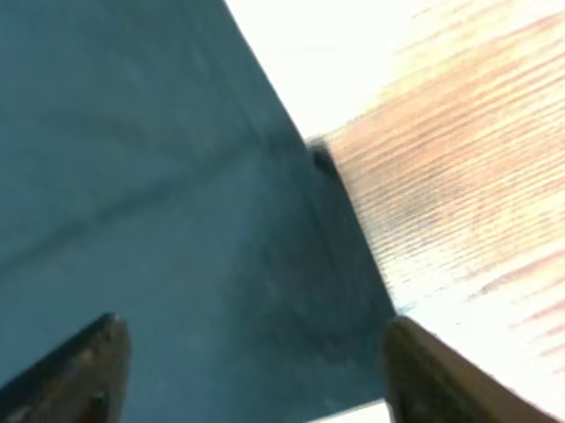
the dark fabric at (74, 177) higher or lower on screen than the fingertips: higher
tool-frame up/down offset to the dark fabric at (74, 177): 23 millimetres down
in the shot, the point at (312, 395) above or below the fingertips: below
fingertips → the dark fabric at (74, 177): 163 millimetres
